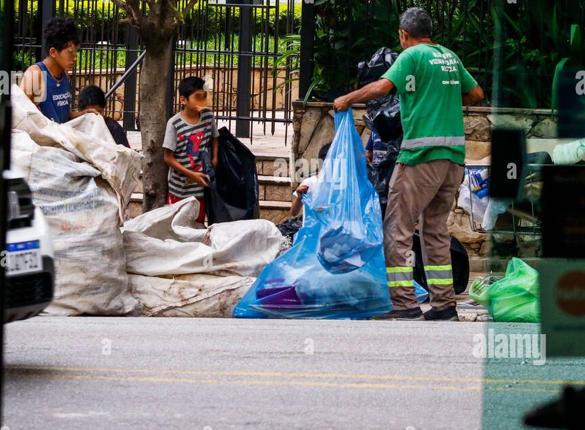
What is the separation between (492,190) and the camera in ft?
15.9

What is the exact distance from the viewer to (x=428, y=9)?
21.3 meters

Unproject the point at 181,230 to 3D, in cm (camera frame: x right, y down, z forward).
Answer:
(-78, 11, 1605)

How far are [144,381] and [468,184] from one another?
6.97 m

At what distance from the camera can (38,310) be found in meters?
10.1

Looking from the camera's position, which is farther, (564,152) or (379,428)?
(379,428)

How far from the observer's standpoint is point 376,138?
16103 millimetres

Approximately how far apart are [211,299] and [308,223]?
0.84 meters

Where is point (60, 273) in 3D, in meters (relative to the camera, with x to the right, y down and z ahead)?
(-1.45, 0.37, 14.33)

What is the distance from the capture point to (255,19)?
28.7 m

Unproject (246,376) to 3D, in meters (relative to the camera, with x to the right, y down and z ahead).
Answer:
(-0.23, 0.80, 11.39)

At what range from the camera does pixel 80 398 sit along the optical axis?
33.7ft

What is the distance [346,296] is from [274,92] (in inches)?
412

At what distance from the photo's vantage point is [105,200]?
14400 mm

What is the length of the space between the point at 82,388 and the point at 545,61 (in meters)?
6.14

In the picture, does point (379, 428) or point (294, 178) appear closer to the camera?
point (379, 428)

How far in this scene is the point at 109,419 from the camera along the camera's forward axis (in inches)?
378

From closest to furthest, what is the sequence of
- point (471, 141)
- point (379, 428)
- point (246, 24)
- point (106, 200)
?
point (379, 428) → point (106, 200) → point (471, 141) → point (246, 24)

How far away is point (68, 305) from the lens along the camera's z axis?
14342mm

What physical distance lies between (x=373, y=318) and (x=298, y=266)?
2.08 feet

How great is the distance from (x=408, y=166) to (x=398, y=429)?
5153 millimetres

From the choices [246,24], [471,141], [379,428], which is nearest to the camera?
[379,428]
